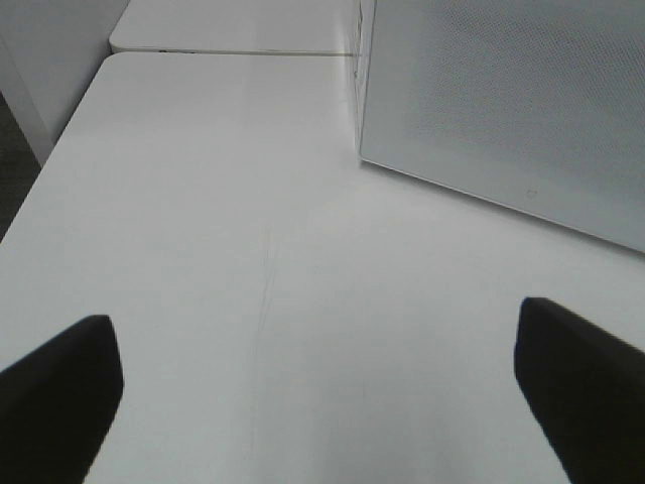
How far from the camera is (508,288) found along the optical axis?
0.438 meters

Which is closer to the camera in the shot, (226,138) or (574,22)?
(574,22)

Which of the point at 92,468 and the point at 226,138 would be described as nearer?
the point at 92,468

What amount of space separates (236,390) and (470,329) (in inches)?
7.64

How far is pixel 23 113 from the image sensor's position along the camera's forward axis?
543 millimetres

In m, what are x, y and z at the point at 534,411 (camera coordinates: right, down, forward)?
(0.049, 0.044, 0.115)

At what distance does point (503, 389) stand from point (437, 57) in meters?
0.257

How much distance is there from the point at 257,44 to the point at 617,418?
71.1cm

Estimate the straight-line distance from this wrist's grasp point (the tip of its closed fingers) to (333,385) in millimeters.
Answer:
273

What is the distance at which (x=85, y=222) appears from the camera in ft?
1.595

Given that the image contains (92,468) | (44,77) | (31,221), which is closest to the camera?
(92,468)

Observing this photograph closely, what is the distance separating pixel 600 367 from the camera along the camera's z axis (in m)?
0.090

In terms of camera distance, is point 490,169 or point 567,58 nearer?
point 567,58

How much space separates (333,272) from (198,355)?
0.442 ft

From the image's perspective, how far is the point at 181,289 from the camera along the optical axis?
0.435 meters

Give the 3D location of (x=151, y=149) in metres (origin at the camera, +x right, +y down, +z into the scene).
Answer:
(-0.190, -0.079, 0.562)

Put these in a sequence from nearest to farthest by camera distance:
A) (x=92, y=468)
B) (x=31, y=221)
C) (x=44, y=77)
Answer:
(x=92, y=468) < (x=31, y=221) < (x=44, y=77)

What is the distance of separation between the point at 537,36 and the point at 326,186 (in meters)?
0.244

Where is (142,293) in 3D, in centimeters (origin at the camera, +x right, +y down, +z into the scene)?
(-15.3, 6.4, 43.1)

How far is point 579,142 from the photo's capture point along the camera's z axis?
40.1 centimetres

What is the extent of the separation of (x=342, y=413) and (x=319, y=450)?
0.030m

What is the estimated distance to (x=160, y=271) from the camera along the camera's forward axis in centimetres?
44.7

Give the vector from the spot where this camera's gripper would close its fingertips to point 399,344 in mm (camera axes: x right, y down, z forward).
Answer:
(64, 68, 281)

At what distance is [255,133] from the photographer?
1.916 feet

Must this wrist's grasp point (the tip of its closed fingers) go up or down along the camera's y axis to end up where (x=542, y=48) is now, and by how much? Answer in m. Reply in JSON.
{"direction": "up", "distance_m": 0.154}

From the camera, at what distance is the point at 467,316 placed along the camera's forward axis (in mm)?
420

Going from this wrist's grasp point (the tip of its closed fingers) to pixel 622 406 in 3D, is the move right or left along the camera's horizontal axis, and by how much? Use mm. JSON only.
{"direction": "right", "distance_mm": 51}
